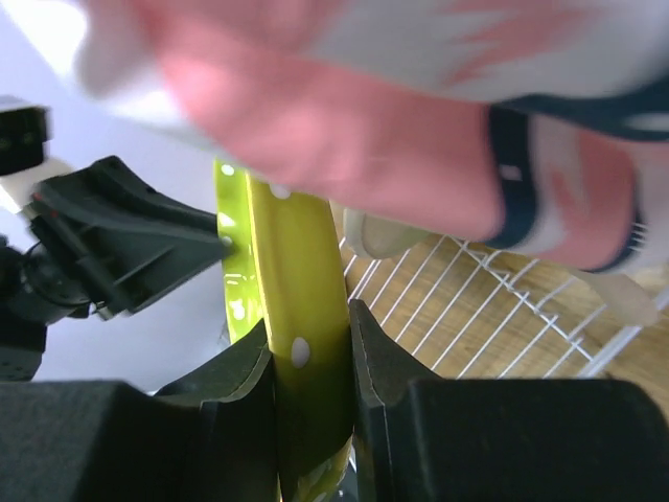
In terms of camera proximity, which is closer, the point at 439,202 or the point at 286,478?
the point at 439,202

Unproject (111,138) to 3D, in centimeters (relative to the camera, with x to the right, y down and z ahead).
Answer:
(-38.5, -19.5, 69.3)

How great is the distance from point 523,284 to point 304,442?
364 mm

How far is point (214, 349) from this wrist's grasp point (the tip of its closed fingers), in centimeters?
85.8

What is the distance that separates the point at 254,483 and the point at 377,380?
3.4 cm

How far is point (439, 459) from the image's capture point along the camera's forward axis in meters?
0.034

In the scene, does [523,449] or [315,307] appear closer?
[523,449]

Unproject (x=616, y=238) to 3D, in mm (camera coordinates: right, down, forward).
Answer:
(75, -4, 109)

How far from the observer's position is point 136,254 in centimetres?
26.9

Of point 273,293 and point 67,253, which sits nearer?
point 273,293

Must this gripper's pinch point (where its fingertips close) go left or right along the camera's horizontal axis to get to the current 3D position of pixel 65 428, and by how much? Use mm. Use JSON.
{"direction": "left", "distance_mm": 16}

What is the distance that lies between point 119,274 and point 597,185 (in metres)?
0.270

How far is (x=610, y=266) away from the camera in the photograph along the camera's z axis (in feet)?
0.384

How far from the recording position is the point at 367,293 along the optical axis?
585 millimetres

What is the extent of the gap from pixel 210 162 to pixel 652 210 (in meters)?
0.778

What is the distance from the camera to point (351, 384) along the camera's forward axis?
0.116m

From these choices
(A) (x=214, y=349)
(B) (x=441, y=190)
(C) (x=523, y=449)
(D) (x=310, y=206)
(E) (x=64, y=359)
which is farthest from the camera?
(A) (x=214, y=349)

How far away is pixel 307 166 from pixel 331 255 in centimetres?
6.3

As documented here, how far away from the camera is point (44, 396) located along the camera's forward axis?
0.034 m

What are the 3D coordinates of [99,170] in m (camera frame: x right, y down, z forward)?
(-0.167, -0.058, 0.286)

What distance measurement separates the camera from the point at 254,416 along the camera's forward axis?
3.22 inches

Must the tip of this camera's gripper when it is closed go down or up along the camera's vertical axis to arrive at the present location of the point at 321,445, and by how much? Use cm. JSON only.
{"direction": "down", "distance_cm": 3.2}

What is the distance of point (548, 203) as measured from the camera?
87 millimetres

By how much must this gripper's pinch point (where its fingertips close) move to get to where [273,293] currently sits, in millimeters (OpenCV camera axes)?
(-10, -9, -45)

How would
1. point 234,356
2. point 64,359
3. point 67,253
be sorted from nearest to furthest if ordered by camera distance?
point 234,356
point 67,253
point 64,359

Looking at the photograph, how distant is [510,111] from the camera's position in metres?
0.083

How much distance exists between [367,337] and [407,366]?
0.82 inches
